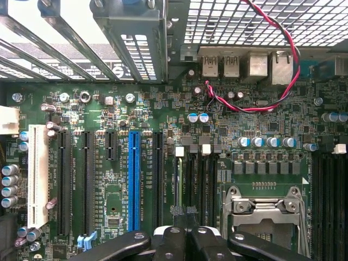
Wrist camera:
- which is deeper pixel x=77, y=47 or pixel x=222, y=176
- pixel x=222, y=176
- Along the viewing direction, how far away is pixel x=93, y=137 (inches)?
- 7.4 inches
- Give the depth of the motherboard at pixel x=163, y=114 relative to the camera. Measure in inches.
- 7.7 inches
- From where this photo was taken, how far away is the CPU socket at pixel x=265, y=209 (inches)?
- 7.4 inches
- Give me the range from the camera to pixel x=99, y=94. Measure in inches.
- 7.6 inches
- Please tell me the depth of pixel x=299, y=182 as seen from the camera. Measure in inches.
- 7.7 inches
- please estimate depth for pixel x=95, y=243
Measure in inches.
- 7.5 inches
